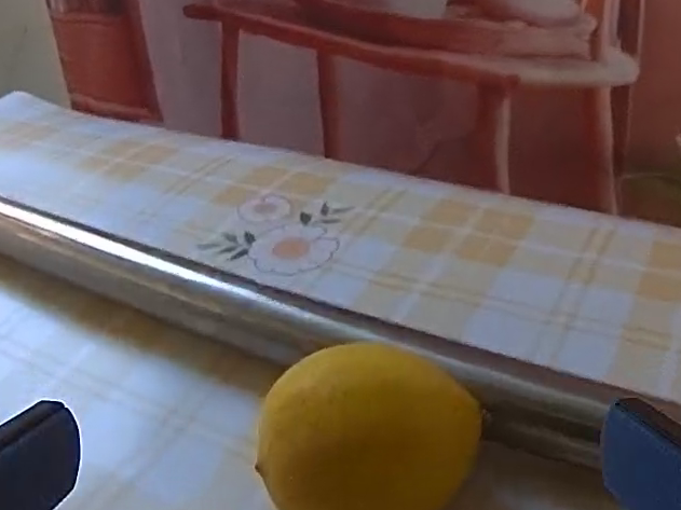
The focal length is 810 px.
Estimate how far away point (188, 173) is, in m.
0.435
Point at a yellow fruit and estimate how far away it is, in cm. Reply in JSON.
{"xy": [368, 439], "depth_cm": 20.2}
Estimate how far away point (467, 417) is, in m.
0.214
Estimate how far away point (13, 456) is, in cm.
10.3
